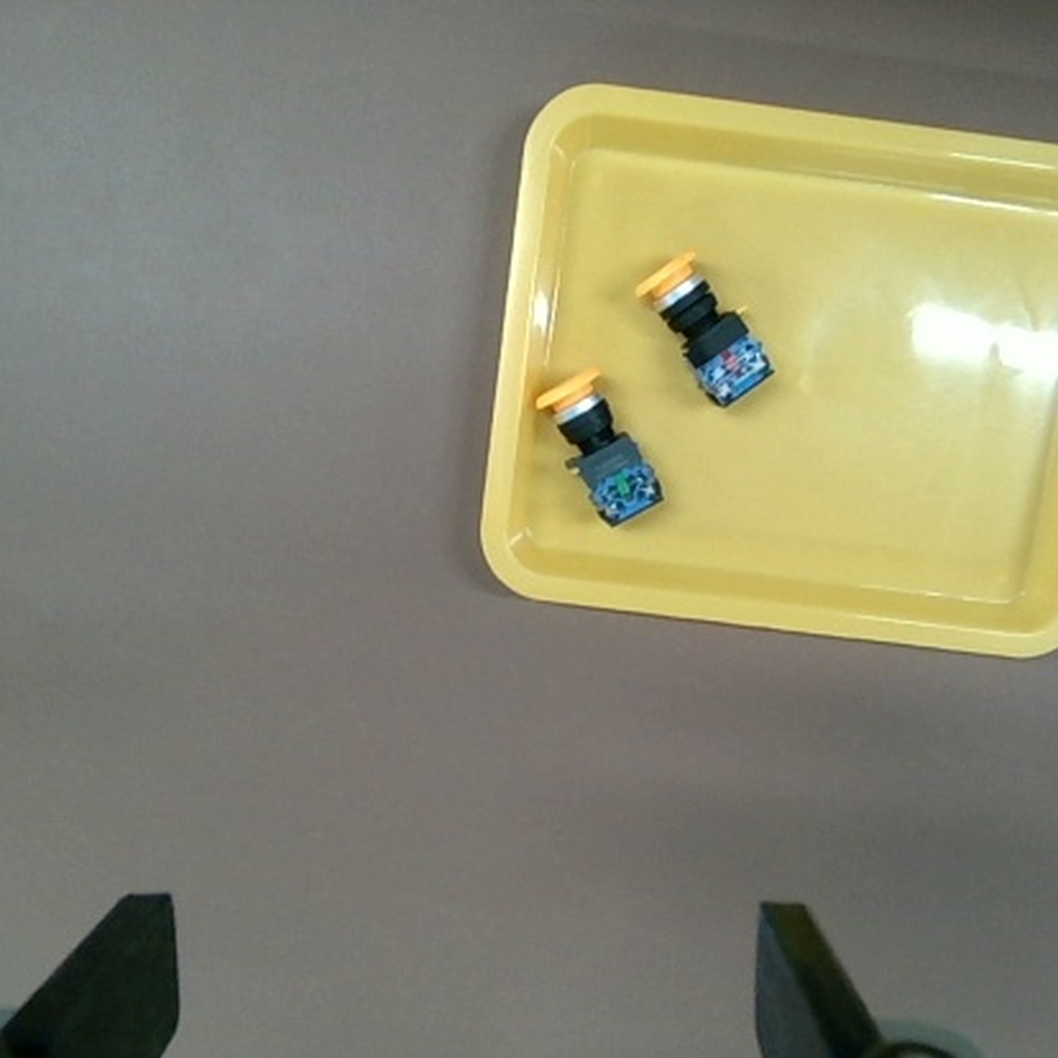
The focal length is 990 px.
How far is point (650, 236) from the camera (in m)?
0.53
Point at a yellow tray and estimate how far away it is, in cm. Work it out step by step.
Position in the image: (946, 284)
Edge pixels: (791, 630), (855, 118)
Apparent size = sqrt((855 - 791)^2 + (630 - 118)^2) = 516 px
Real size: about 26.8 cm
Distance = focal length * real size / apparent size = 990 * 26.8 / 516 = 51.4 cm
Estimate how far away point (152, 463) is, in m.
0.55
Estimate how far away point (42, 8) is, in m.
0.52
